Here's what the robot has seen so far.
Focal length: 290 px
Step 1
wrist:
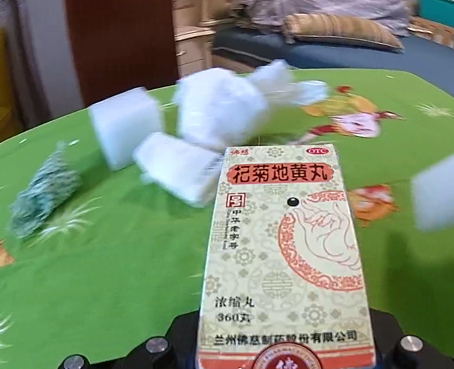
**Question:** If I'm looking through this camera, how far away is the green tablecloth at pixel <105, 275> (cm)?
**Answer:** 17

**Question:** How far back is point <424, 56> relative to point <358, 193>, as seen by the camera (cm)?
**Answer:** 95

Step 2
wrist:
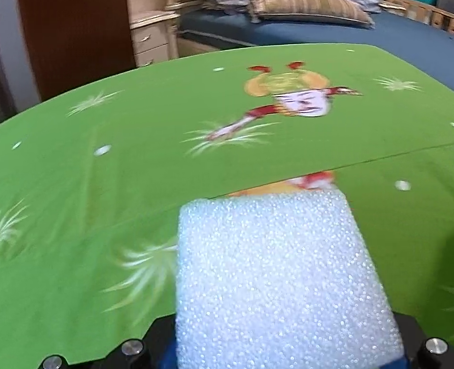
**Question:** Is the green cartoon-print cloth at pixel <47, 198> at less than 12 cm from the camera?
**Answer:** No

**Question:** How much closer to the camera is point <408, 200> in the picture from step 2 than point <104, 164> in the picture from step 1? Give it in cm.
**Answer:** 11

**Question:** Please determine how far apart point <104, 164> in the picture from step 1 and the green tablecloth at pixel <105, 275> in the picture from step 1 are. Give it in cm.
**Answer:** 13

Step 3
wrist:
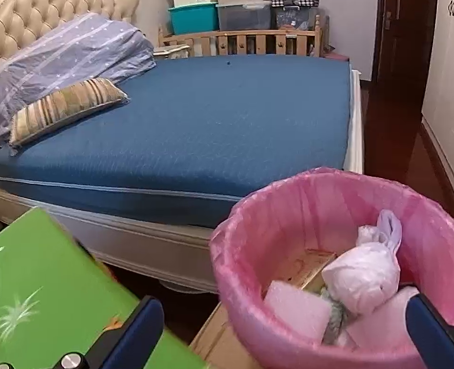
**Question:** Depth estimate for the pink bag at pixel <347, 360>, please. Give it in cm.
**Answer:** 14

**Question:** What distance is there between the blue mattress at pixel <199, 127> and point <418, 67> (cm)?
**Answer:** 311

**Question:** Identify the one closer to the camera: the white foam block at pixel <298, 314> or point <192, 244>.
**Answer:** white foam block at pixel <298, 314>

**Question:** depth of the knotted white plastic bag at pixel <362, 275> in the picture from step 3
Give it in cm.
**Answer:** 26

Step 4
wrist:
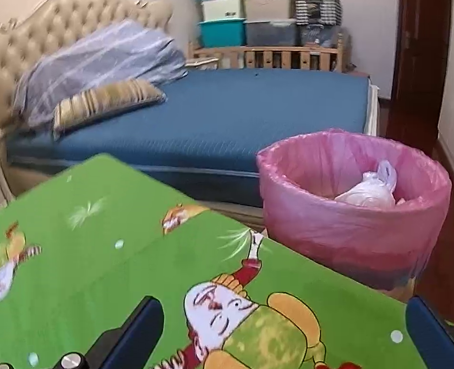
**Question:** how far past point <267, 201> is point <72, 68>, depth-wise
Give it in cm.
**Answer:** 110

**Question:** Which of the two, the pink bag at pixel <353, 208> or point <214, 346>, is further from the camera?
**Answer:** pink bag at pixel <353, 208>

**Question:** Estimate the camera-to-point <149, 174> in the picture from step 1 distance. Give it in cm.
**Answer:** 22

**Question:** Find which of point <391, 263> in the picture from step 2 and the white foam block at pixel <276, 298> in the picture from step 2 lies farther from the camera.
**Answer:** point <391, 263> in the picture from step 2

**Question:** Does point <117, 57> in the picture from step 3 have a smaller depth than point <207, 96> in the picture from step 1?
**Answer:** No

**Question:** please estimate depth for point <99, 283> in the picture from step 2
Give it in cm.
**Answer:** 14

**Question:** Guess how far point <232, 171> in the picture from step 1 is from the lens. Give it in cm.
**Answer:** 12

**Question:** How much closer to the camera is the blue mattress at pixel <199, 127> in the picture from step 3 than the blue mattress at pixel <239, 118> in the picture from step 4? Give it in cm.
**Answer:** 16

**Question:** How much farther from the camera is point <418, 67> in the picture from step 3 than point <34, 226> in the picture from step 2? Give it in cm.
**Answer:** 249

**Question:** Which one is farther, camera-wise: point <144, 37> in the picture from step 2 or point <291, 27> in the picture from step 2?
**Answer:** point <144, 37> in the picture from step 2

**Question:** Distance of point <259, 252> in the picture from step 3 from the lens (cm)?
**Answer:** 29

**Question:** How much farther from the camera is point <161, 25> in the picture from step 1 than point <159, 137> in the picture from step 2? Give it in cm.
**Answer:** 41

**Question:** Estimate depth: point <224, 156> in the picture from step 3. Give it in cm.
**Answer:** 68

